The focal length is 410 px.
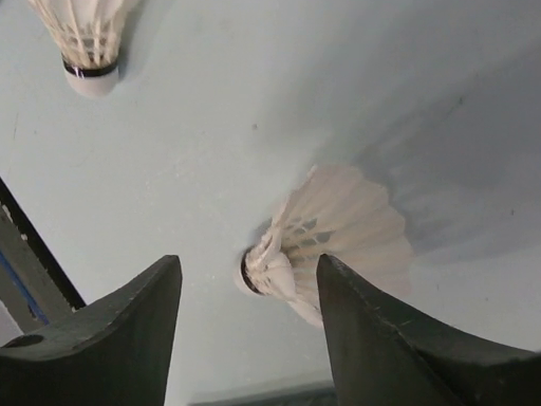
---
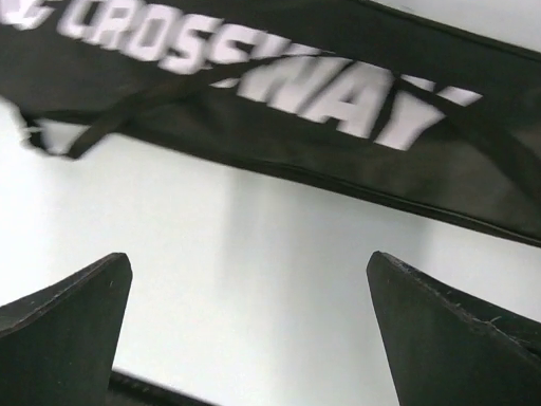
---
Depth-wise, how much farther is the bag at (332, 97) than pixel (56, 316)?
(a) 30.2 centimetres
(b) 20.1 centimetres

b

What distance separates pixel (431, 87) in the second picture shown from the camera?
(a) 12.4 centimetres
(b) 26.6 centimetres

b

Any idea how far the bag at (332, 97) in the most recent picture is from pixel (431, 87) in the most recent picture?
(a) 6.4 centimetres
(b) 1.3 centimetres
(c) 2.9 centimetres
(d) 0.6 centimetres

a

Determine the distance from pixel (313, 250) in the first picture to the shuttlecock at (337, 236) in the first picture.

1.1 centimetres

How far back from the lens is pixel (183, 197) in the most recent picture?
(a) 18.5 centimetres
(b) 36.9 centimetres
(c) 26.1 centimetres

b

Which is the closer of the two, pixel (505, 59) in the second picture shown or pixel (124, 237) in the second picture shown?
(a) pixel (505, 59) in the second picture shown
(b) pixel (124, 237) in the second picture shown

a

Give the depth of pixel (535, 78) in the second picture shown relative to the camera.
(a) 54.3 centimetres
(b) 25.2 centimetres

b

